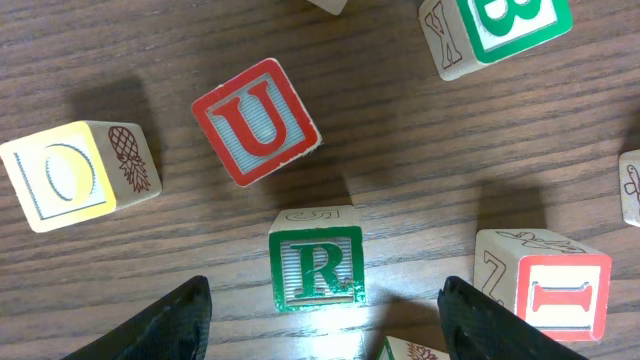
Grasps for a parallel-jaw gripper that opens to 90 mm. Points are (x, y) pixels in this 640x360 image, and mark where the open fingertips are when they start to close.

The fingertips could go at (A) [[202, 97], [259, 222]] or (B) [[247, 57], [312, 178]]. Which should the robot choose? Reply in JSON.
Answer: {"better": "B", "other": "blocked"}

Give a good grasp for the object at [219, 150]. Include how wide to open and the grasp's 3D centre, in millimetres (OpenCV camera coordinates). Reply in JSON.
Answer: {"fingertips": [[206, 159], [332, 91]], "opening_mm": 53, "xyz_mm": [-20, -20, 119]}

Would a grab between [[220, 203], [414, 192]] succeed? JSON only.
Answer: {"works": false, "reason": "blocked"}

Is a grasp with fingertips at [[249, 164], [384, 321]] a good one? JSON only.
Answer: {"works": false, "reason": "blocked"}

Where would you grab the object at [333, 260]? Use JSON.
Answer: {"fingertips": [[250, 249], [385, 241]]}

